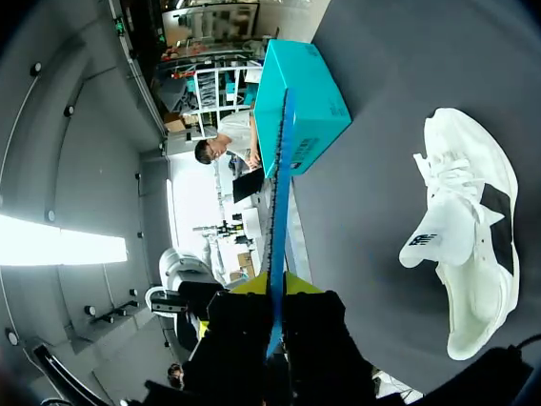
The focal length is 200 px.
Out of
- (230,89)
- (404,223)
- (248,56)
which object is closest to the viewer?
(404,223)

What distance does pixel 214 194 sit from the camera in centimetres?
451.7

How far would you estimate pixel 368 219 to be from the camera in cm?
40.7

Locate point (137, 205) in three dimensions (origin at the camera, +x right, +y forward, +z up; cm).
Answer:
(-334.4, 423.9, -7.5)

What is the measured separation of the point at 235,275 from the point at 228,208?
147.2 cm

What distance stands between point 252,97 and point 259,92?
343.4 cm

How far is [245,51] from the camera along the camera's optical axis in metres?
2.596

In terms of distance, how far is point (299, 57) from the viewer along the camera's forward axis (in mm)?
417

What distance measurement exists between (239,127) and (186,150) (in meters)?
3.767

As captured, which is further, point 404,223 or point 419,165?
point 404,223

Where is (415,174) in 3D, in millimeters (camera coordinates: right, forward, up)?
(236, 262, 45)

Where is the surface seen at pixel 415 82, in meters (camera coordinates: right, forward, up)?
(0.225, 0.208, 0.188)

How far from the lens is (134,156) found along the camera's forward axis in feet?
13.727

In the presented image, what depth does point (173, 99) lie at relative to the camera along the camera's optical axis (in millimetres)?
2938

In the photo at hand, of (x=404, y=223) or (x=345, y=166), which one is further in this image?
(x=345, y=166)

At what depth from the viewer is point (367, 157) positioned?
0.378 meters

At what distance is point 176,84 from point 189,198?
2669 millimetres

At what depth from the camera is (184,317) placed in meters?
0.209

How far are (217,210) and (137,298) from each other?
281.7 cm

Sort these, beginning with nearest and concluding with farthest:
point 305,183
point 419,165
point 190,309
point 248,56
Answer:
1. point 419,165
2. point 190,309
3. point 305,183
4. point 248,56

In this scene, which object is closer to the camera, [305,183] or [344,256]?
[344,256]

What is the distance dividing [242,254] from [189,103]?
3394 millimetres

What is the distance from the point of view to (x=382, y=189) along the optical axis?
0.349 meters
